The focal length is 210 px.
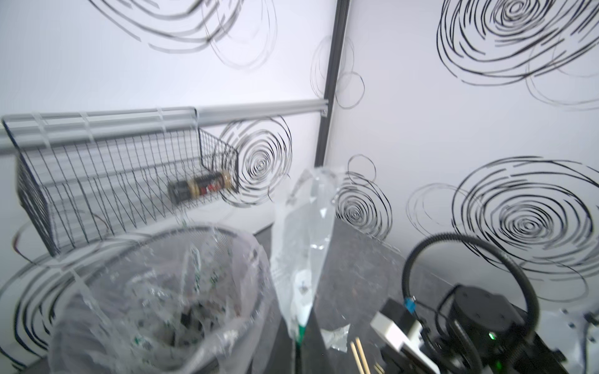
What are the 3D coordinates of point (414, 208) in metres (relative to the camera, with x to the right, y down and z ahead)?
(0.404, 0.064, 0.723)

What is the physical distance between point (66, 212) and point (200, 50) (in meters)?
0.389

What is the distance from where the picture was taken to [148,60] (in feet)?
1.257

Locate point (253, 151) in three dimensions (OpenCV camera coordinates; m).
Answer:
(-0.138, -0.110, 0.660)

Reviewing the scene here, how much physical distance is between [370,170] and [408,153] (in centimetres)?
14.5

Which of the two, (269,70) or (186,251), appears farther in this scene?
(269,70)

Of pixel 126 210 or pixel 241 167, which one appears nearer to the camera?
pixel 126 210

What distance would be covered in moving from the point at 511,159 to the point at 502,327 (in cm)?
46.4

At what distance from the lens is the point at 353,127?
2.589ft

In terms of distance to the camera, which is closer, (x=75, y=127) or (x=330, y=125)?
(x=75, y=127)

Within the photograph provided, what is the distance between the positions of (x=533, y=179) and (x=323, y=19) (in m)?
0.699

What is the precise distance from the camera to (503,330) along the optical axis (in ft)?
0.803

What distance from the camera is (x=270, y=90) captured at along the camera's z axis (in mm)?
605

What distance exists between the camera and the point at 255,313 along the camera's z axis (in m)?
0.257

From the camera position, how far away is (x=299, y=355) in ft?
0.210

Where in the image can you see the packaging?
(303, 232)

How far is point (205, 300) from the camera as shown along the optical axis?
0.383 metres

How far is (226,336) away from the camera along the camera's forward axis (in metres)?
0.222
